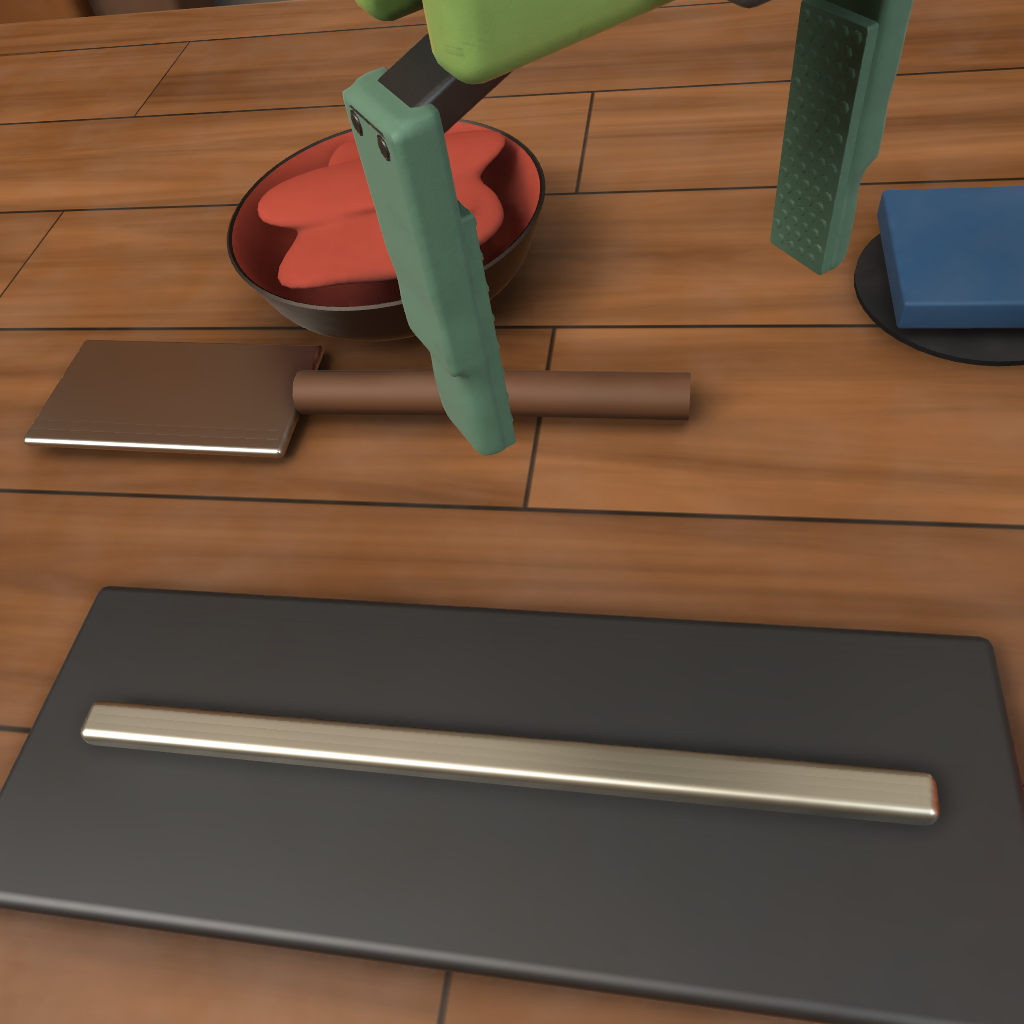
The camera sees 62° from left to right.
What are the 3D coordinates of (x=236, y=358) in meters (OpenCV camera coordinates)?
(-0.145, -0.081, 0.453)

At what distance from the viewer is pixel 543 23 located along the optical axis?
0.139 meters

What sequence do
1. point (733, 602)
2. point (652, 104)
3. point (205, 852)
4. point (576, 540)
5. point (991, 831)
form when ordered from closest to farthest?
point (991, 831) < point (205, 852) < point (733, 602) < point (576, 540) < point (652, 104)

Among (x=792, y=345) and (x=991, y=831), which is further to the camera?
(x=792, y=345)

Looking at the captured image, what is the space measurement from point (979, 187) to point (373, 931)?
440 mm

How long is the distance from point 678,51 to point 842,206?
447 millimetres

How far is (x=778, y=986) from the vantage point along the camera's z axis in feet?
0.821

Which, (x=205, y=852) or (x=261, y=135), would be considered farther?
(x=261, y=135)

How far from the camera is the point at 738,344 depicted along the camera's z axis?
426 mm

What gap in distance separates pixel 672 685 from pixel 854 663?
65mm

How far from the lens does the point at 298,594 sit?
36.9cm

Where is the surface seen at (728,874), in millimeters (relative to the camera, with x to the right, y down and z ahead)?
(68, 114, 270)

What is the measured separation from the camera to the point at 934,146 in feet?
1.650

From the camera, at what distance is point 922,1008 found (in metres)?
0.242

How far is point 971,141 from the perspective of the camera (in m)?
0.501

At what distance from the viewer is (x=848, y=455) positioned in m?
0.376

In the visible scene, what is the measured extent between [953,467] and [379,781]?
26.8 cm

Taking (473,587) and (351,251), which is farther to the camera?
(351,251)

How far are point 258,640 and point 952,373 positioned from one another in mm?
331

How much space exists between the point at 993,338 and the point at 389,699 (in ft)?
1.048

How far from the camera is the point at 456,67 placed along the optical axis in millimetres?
139

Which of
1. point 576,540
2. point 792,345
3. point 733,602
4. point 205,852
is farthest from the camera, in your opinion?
point 792,345

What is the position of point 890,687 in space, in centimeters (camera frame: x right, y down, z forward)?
(13.2, 6.1, 30.0)
